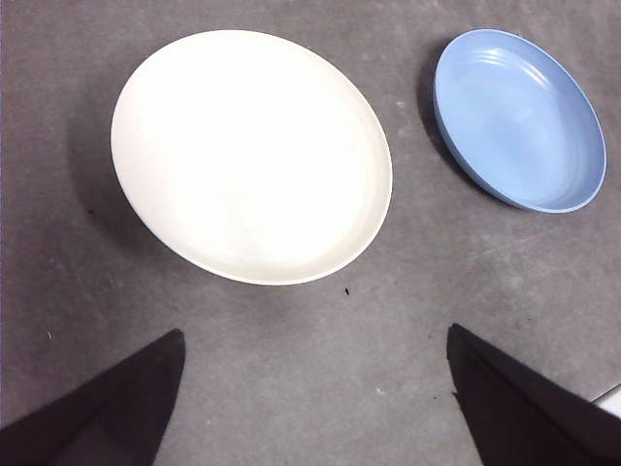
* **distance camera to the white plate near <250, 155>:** 339 millimeters
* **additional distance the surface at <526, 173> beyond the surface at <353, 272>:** 97 millimeters
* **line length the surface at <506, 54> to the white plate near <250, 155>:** 313 millimeters
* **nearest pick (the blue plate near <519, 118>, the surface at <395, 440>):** The surface at <395, 440>
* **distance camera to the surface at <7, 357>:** 246 millimeters
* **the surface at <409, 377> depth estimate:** 325 millimeters
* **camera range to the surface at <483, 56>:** 461 millimeters
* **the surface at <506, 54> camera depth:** 472 millimeters
